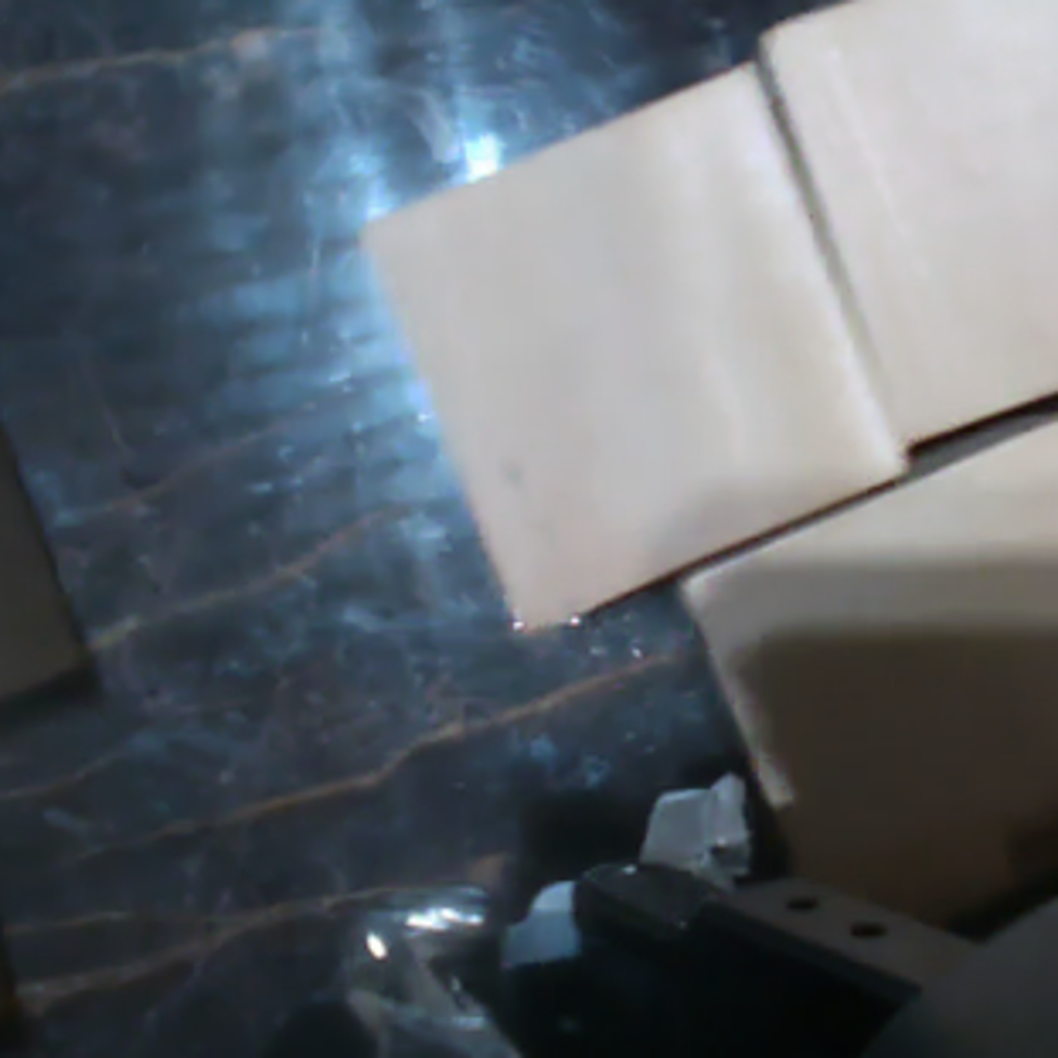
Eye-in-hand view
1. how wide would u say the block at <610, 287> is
0.056 m.
